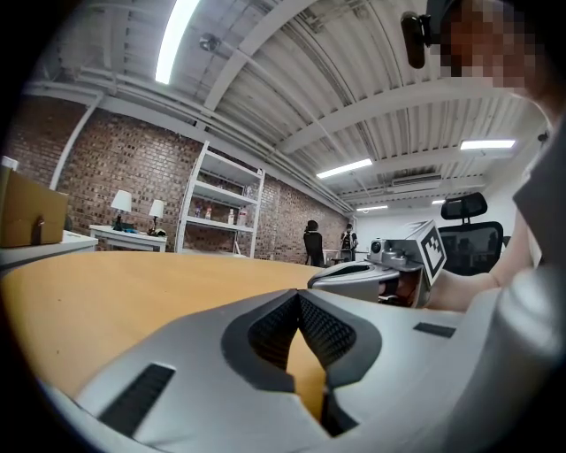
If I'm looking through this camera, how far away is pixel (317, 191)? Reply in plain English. Pixel (317, 191) sits 422.2 centimeters from the camera.
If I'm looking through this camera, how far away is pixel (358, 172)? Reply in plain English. Pixel (358, 172) sits 318.9 centimeters from the camera.
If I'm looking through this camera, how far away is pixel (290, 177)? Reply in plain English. Pixel (290, 177) sits 345.6 centimeters from the camera.
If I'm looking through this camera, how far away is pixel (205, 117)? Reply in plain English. Pixel (205, 117) sits 150.8 centimeters from the camera.
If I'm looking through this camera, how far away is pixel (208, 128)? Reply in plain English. Pixel (208, 128) sits 188.8 centimeters from the camera.
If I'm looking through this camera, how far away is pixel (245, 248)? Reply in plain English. Pixel (245, 248) sits 240.6 centimeters from the camera.
